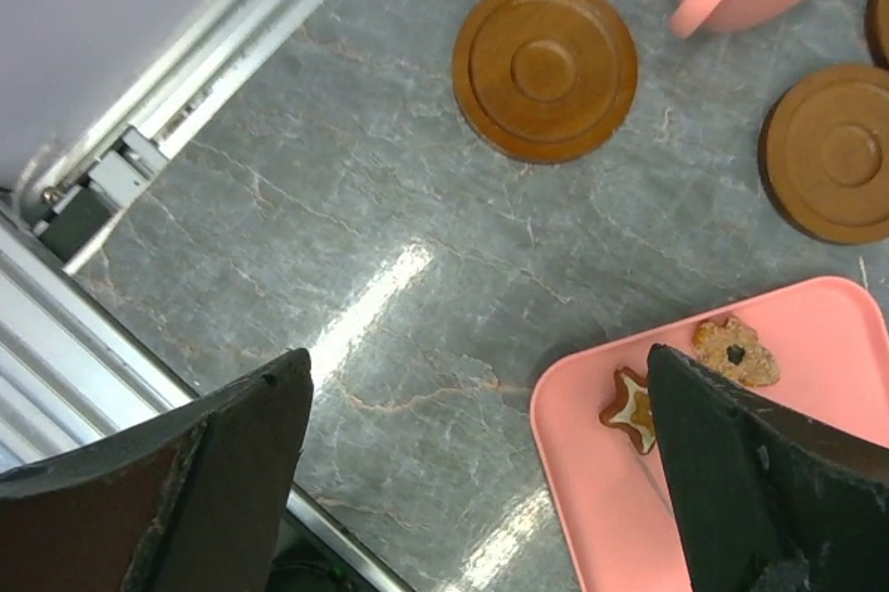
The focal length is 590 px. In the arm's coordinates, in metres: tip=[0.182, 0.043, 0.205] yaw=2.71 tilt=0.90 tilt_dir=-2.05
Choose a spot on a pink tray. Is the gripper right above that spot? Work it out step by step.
Pink tray: pixel (822, 326)
Where the gripper would land: (461, 336)
Error right in the image ≈ 0.221 m
Error up in the image ≈ 0.004 m
Image right, in the arm's axes = (cos(yaw), sin(yaw)) = (cos(2.71), sin(2.71)) = (-0.908, 0.418)
Image up, in the arm's axes = (-sin(yaw), cos(yaw)) = (-0.418, -0.908)
Move = error right × image right + error up × image up = 0.221 × (-0.908, 0.418) + 0.004 × (-0.418, -0.908) = (-0.202, 0.089) m
New position = tip + move = (0.182, 0.043) + (-0.202, 0.089) = (-0.020, 0.132) m
Distance to move = √((-0.202)² + 0.089²) = 0.221 m
Lined up (within 0.02 m)? 0.221 ≥ 0.02, so no
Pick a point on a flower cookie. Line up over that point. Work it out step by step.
Flower cookie: pixel (730, 348)
Where the gripper would land: (461, 336)
Error right in the image ≈ 0.157 m
Error up in the image ≈ -0.008 m
Image right, in the arm's axes = (cos(yaw), sin(yaw)) = (cos(2.71), sin(2.71)) = (-0.908, 0.418)
Image up, in the arm's axes = (-sin(yaw), cos(yaw)) = (-0.418, -0.908)
Move = error right × image right + error up × image up = 0.157 × (-0.908, 0.418) + (-0.008) × (-0.418, -0.908) = (-0.139, 0.073) m
New position = tip + move = (0.182, 0.043) + (-0.139, 0.073) = (0.043, 0.116) m
Distance to move = √((-0.139)² + 0.073²) = 0.157 m
Lined up before the move (within 0.02 m)? 0.157 ≥ 0.02, so no
